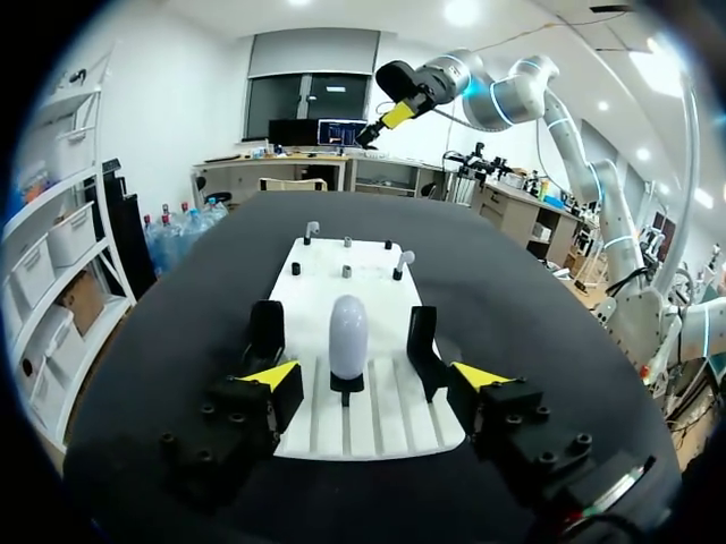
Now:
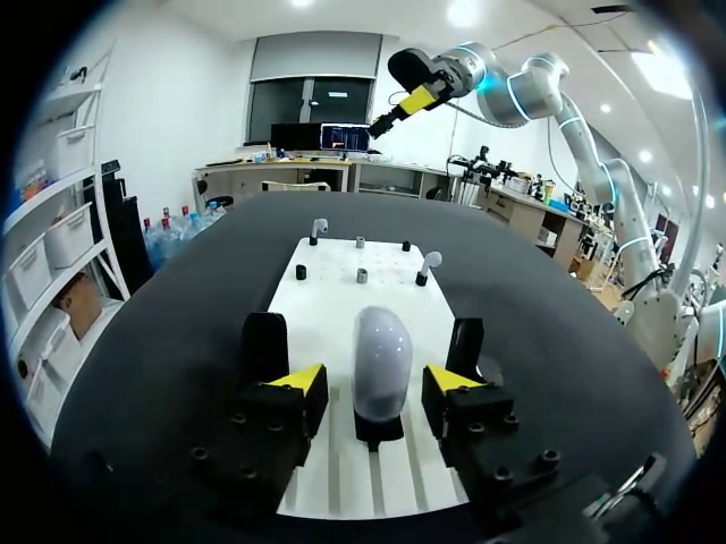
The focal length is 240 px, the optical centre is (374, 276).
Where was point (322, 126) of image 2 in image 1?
[319, 122]
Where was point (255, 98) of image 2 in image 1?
[253, 93]
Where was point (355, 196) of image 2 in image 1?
[348, 196]
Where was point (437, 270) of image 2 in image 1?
[413, 266]
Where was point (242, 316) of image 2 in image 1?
[247, 306]
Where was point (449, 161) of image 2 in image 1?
[445, 157]
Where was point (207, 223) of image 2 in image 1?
[206, 220]
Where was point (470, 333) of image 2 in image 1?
[424, 319]
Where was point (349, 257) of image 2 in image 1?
[338, 255]
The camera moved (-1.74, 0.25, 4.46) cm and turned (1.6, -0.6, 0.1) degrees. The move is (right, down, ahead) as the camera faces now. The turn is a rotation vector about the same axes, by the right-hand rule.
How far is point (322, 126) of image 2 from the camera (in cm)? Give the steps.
Same point in image 1: (319, 122)
Lens distortion: too large to triangulate
Depth by eye ≈ 210.1 cm
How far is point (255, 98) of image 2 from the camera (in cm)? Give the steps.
Same point in image 1: (253, 93)
Lens distortion: too large to triangulate
Depth by eye ≈ 211.9 cm
